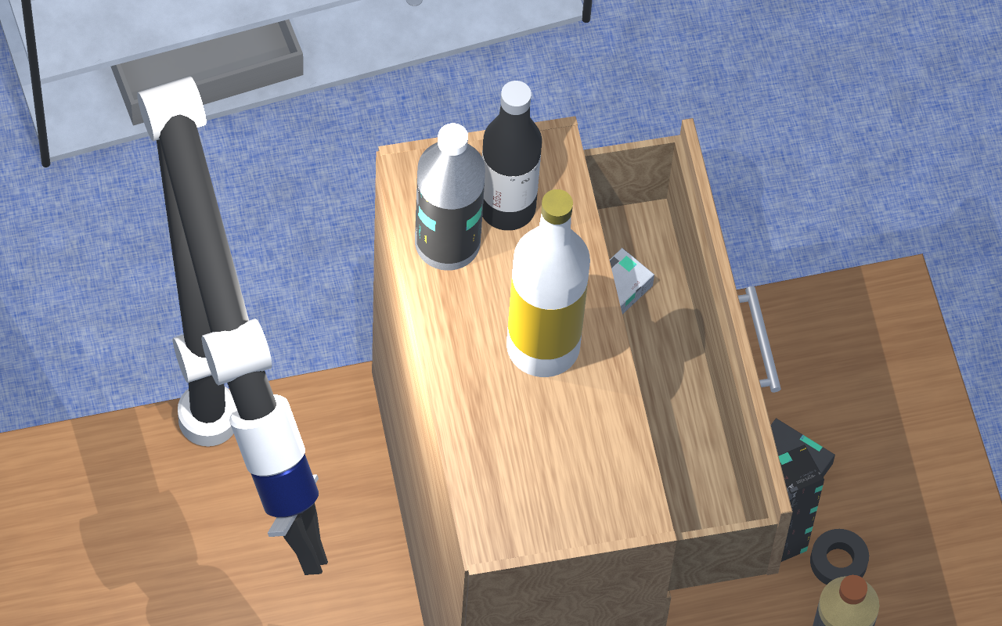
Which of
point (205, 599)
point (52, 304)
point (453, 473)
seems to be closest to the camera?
point (453, 473)

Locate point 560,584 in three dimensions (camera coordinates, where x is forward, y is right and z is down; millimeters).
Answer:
(4245, 61, 277)

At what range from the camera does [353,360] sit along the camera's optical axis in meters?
5.72

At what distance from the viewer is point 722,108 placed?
5.93 m

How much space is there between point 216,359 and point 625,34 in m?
1.90

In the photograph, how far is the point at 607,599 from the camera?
14.118ft

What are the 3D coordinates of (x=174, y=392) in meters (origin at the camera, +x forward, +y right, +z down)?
(5.692, -0.446, 0.108)

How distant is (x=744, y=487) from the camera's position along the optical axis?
14.355 feet

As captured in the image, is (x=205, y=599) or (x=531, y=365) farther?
(x=205, y=599)

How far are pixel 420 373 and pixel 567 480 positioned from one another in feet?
0.65

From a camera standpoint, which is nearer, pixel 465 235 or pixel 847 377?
pixel 465 235

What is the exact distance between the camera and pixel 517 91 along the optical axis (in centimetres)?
417.1

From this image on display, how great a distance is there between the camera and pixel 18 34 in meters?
5.93

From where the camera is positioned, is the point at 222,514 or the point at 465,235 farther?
the point at 222,514

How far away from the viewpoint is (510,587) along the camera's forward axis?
4.22 metres

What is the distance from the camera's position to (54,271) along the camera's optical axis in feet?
18.93

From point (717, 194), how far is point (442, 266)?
158.4 cm

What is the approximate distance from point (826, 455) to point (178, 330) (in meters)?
1.25

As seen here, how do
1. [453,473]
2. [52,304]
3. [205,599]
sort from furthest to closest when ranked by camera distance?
[52,304] > [205,599] > [453,473]

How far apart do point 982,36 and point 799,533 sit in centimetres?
148.6

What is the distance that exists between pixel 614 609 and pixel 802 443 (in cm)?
55.2

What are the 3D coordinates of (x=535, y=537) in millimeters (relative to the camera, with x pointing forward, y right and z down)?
(4199, 35, 226)

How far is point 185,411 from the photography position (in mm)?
4788
